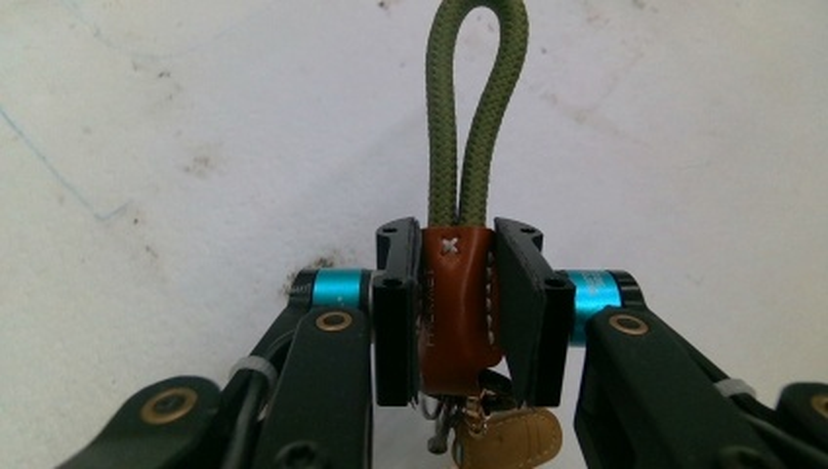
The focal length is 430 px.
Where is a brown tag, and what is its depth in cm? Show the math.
Pixel: (457, 315)
Edges: (459, 227), (459, 393)
Size in pixels = 393 - 227 = 166 px
Actual size: about 3.8 cm
Depth = focal length * actual size / size in pixels = 430 * 3.8 / 166 = 9.8 cm
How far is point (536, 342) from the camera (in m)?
0.078
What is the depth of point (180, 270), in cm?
16.1
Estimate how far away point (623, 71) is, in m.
0.220
